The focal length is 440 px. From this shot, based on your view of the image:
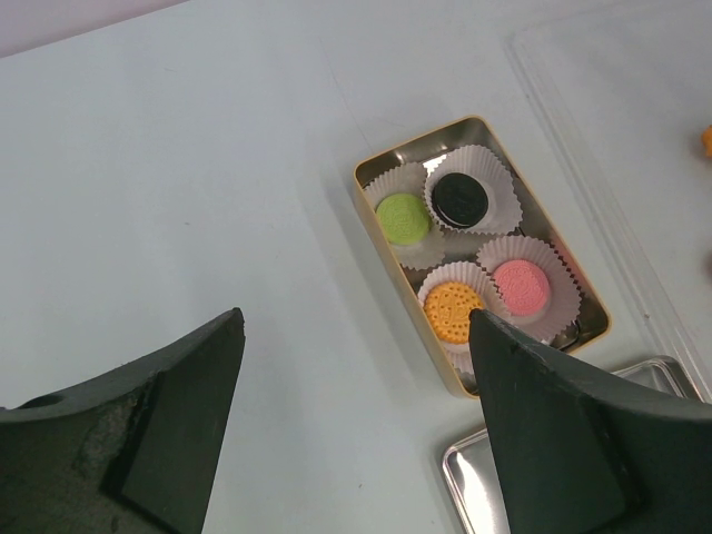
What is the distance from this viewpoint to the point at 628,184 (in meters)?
0.371

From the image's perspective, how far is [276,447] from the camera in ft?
1.039

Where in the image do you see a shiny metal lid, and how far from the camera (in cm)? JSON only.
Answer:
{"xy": [470, 495], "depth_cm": 30.5}

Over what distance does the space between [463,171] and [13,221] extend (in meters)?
0.386

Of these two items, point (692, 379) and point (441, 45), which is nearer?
point (692, 379)

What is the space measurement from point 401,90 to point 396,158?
0.097 meters

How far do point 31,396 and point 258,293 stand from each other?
188 mm

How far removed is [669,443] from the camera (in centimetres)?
5.4

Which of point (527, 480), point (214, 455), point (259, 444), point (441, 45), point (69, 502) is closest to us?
point (69, 502)

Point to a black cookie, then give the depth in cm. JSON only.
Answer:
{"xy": [462, 196], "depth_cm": 34.9}

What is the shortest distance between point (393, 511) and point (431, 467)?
1.56 inches

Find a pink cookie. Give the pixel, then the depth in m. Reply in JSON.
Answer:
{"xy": [521, 287], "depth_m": 0.334}

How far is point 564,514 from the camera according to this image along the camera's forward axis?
0.270 feet

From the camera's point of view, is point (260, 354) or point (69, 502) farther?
point (260, 354)

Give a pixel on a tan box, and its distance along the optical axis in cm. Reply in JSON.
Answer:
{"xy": [402, 277], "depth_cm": 31.3}

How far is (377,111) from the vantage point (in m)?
0.396

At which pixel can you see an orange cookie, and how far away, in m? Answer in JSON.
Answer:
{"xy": [453, 310], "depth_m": 0.324}

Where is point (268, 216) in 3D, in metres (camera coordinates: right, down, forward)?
(-0.077, -0.046, 0.369)

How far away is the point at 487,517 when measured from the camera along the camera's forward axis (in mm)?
300

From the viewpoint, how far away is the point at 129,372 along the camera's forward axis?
0.093 metres

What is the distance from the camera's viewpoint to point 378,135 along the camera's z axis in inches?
15.33

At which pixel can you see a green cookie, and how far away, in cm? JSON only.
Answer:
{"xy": [402, 218], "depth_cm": 35.4}

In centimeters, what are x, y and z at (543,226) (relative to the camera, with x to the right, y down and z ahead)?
(13.5, -3.3, 31.9)
